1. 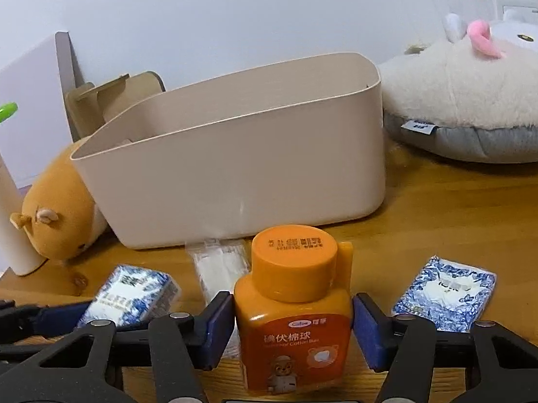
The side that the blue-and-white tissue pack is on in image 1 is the right.
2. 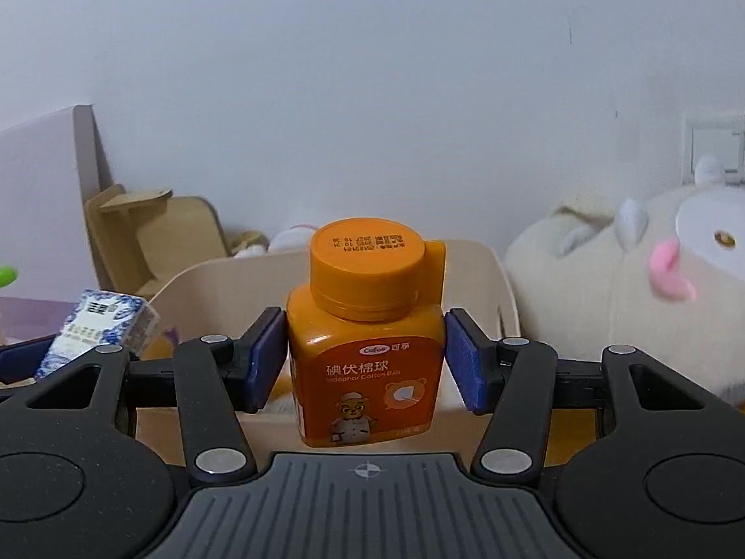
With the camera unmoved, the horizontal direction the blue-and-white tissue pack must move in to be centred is right.
